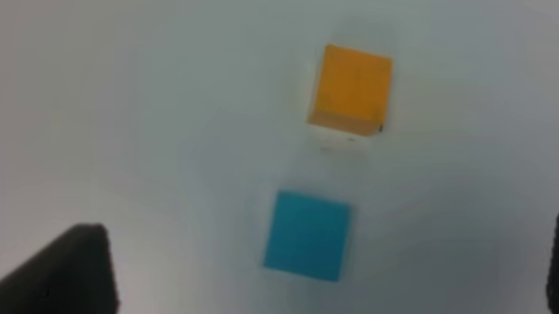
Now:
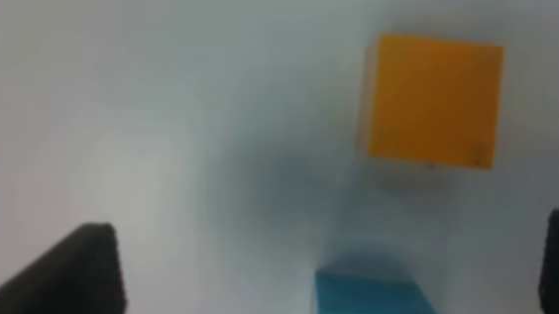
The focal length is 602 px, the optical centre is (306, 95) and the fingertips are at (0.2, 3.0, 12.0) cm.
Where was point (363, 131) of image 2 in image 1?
[312, 104]
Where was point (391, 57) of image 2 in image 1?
[332, 56]
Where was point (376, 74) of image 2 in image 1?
[323, 64]
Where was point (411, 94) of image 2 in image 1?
[341, 77]
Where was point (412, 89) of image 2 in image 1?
[342, 75]
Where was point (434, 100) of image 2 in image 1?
[354, 82]
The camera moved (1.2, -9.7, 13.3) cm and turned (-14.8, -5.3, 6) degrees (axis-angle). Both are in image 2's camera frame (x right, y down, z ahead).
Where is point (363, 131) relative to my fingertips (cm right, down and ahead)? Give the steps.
Match in image 1: (312, 104)
Lens distortion: small
With the camera's turn undone = (312, 104) rotated by (14.8, 5.3, -6) degrees = (362, -58)
Disparity in y = -58 - 131 = -189 px
Pixels from centre = -58 - 95 = -153 px
Depth = (focal length * move down - pixels from centre * move ahead) / disparity = (602 * (-9.7) - (-153) * 13.3) / (-189) = (-5839.4 - (-2034.9)) / (-189) = -3804.5 / (-189) = 20.1 cm
Right of the camera = (x - centre x) * depth / focal length = (363 - 306) * 20.1 / 602 = 1.9 cm
Down from the camera = (y - centre y) * depth / focal length = (131 - 95) * 20.1 / 602 = 1.2 cm
Offset = (right, down, depth) - fingertips = (1.9, 1.2, 20.1) - (0.2, 3.0, 12.0) = (1.7, -1.8, 8.1) cm
Between the fingers? no
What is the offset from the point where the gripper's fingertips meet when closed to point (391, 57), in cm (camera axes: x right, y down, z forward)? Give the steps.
Match in image 1: (332, 56)
Lens distortion: small
With the camera's turn undone = (332, 56) rotated by (14.8, 5.3, -6) degrees = (378, -113)
Disparity in y = -113 - 57 = -170 px
Pixels from centre = -113 - 95 = -208 px
Depth = (focal length * move down - pixels from centre * move ahead) / disparity = (602 * (-9.7) - (-208) * 13.3) / (-170) = (-5839.4 - (-2766.4)) / (-170) = -3073 / (-170) = 18.1 cm
Right of the camera = (x - centre x) * depth / focal length = (391 - 306) * 18.1 / 602 = 2.6 cm
Down from the camera = (y - centre y) * depth / focal length = (57 - 95) * 18.1 / 602 = -1.1 cm
Offset = (right, down, depth) - fingertips = (2.6, -1.1, 18.1) - (0.2, 3.0, 12.0) = (2.4, -4.1, 6.1) cm
Between the fingers? no
